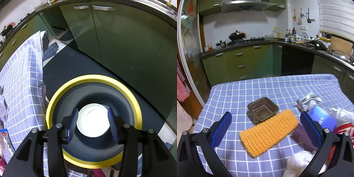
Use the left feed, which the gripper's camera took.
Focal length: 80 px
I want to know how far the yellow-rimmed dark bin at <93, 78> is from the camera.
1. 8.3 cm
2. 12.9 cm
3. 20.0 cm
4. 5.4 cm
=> 3
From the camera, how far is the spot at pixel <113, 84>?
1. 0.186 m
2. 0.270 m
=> 1
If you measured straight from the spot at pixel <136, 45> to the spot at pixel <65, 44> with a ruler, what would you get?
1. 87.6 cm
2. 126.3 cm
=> 2
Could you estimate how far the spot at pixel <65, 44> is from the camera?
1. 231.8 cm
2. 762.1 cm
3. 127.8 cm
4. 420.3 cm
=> 3
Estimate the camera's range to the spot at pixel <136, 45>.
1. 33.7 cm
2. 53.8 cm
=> 1
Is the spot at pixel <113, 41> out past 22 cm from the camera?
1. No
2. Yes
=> 2
